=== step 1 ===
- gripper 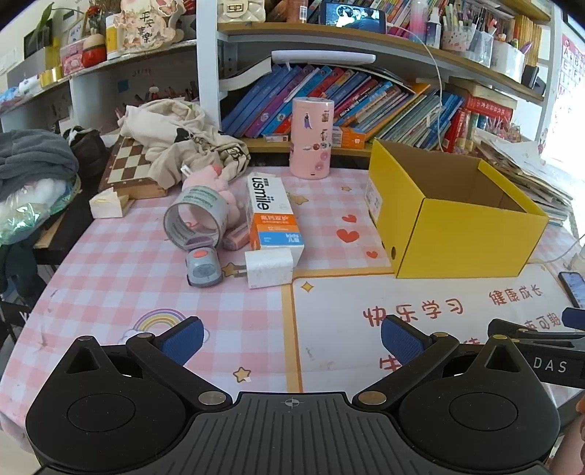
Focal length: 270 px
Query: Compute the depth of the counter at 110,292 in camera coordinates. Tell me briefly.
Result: 29.4 centimetres from the camera.
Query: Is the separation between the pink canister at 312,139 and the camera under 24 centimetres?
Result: no
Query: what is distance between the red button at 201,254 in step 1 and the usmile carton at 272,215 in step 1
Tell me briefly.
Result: Roughly 10.3 centimetres.
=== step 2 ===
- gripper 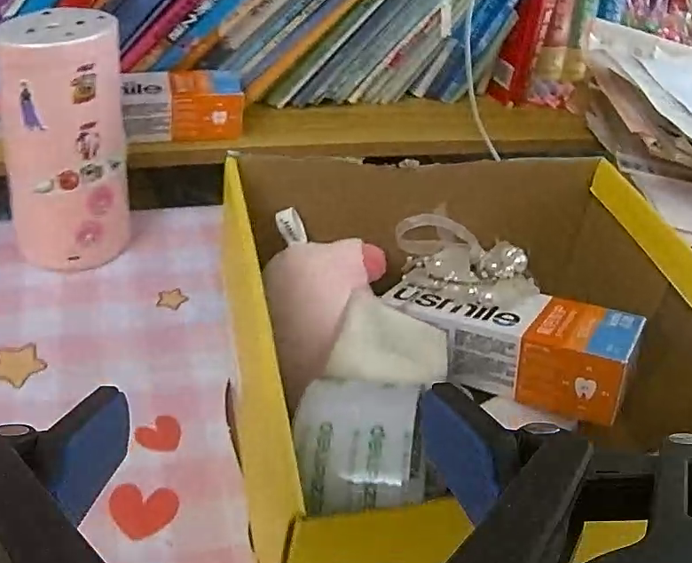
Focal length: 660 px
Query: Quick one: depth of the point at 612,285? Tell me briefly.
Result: 39.4 centimetres, roughly.
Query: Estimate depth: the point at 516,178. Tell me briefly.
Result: Roughly 39.1 centimetres from the viewpoint.
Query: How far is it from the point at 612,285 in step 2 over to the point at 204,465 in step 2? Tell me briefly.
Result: Close to 26.5 centimetres.
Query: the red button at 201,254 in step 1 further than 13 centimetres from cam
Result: yes
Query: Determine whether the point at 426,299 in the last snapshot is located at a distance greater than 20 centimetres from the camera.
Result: yes
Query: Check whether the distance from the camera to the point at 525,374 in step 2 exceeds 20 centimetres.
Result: yes
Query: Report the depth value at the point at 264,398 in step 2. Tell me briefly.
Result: Looks like 23.5 centimetres.
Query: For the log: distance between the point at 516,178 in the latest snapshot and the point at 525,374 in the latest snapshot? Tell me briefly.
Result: Roughly 12.3 centimetres in a straight line.
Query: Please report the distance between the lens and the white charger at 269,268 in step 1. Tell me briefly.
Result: Depth: 29.5 centimetres.
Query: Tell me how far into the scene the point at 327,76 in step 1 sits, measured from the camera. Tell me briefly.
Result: Somewhere near 55.2 centimetres.
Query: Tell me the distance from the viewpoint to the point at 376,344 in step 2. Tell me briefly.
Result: The point at 376,344 in step 2 sits about 29.4 centimetres away.
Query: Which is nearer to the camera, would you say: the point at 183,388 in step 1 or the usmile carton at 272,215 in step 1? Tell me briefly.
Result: The nearer one is the point at 183,388 in step 1.
